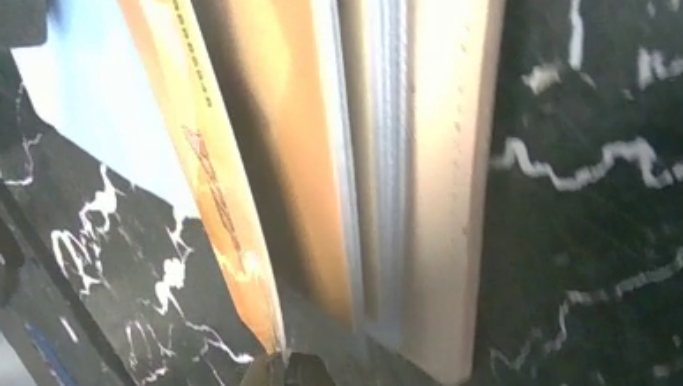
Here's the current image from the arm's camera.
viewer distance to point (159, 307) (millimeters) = 236
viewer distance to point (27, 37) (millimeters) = 183
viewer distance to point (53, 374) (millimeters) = 376
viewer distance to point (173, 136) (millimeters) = 157
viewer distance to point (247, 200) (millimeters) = 140
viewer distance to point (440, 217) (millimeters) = 121
